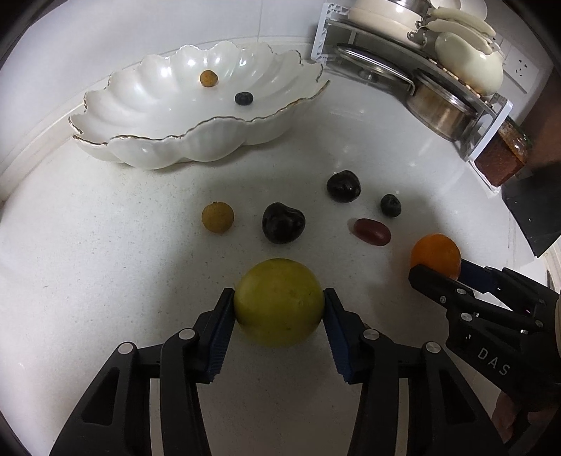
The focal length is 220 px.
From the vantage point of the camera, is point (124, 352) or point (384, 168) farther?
point (384, 168)

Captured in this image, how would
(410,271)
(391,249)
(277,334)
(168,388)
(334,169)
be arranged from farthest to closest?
(334,169), (391,249), (410,271), (277,334), (168,388)

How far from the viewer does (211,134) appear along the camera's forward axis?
12.3 cm

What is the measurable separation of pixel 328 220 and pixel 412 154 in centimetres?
19.3

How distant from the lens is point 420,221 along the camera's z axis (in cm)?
18.9

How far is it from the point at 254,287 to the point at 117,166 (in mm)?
206

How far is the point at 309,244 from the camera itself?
0.523 ft

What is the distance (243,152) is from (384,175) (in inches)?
5.92

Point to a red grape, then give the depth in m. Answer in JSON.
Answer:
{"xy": [372, 231], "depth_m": 0.159}

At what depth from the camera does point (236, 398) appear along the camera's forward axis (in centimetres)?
10.0

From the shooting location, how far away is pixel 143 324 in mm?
113

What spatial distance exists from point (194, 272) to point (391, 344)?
0.408 ft

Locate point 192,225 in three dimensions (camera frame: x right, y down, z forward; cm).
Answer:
(-6.7, -0.2, 15.5)

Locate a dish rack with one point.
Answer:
(326, 29)

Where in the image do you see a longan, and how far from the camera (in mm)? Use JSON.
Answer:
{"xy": [217, 217], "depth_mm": 144}

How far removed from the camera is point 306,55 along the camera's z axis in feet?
1.330

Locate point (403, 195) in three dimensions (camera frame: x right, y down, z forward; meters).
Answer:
(0.131, -0.036, 0.204)

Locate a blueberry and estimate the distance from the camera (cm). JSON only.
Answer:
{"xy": [391, 206], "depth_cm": 17.7}

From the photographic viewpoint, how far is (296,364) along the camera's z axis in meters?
0.116

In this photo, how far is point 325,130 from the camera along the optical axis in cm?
24.2

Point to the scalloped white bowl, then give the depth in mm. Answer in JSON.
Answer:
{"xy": [196, 136], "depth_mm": 119}

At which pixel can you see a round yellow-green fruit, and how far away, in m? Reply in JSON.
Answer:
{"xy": [277, 312], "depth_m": 0.089}

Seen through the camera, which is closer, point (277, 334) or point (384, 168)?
point (277, 334)
